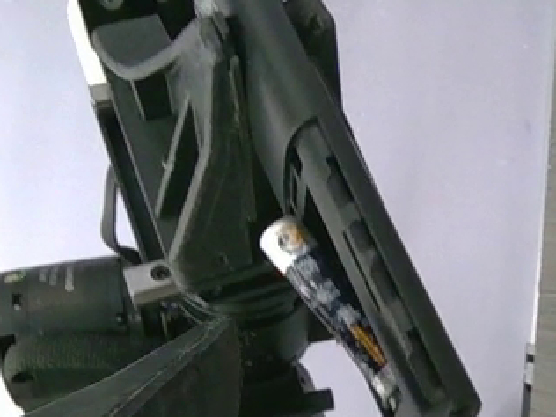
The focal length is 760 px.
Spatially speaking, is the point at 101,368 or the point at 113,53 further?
the point at 101,368

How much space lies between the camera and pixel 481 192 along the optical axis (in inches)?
30.28

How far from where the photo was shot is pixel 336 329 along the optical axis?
0.150 metres

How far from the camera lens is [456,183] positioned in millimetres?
764

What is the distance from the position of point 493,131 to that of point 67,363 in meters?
0.579

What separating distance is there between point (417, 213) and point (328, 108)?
621 millimetres

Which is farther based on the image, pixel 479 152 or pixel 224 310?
pixel 479 152

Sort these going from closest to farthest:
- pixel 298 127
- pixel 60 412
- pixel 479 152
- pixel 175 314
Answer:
pixel 60 412
pixel 298 127
pixel 175 314
pixel 479 152

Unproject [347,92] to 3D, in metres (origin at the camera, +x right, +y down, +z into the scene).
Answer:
(0.070, -0.112, 0.749)

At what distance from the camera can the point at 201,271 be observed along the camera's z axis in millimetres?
220

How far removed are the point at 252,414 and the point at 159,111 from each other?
0.136 metres

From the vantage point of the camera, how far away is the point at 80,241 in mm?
701

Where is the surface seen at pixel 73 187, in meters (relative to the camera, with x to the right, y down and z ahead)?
(-0.169, -0.016, 0.700)

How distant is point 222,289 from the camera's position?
0.235 meters

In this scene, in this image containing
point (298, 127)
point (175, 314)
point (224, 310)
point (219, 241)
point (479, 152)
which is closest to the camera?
point (298, 127)

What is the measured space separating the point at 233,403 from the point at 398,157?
627 mm

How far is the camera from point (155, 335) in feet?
1.003

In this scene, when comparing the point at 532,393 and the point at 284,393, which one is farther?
the point at 532,393

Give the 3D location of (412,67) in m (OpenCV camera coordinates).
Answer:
(0.135, -0.140, 0.760)

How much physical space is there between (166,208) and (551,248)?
0.534 metres

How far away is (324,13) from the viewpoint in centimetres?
17.1

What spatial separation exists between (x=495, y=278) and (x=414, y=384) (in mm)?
674

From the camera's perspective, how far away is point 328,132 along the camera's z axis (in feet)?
0.486
